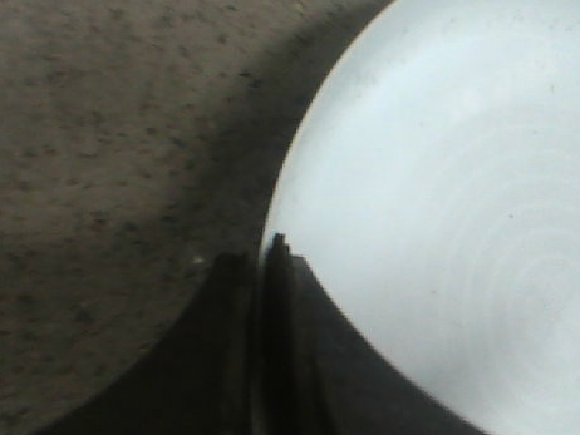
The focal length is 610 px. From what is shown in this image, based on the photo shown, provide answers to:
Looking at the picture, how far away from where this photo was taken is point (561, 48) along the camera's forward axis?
192 mm

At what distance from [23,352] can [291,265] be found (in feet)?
0.27

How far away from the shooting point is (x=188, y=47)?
0.601ft

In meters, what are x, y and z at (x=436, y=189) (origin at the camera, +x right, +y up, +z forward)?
(0.041, 0.008, 0.177)

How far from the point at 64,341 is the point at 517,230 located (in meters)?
0.13

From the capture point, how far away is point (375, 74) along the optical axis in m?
0.17

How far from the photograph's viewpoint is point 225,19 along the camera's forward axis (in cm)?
18.8

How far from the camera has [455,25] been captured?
175 mm

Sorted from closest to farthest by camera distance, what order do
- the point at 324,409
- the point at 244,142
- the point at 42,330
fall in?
1. the point at 324,409
2. the point at 42,330
3. the point at 244,142

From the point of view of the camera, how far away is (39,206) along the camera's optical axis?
0.537 feet

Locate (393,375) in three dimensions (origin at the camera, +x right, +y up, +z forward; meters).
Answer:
(0.013, -0.020, 0.081)

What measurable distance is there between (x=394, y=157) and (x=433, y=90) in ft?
0.08

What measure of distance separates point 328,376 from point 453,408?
0.354 ft

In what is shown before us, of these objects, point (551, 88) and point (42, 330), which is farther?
point (551, 88)

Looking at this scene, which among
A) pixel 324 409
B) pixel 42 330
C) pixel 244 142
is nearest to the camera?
pixel 324 409

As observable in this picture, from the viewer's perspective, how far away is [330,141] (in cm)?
16.4

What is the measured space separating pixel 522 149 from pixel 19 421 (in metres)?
0.16

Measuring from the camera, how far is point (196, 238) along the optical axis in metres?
0.17

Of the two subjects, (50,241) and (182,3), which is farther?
(182,3)

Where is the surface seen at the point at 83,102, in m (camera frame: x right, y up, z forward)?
(-0.059, 0.033, 0.171)

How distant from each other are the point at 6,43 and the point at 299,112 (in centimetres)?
8.7

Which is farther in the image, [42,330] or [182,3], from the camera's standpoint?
[182,3]

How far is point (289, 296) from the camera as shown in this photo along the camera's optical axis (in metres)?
0.10
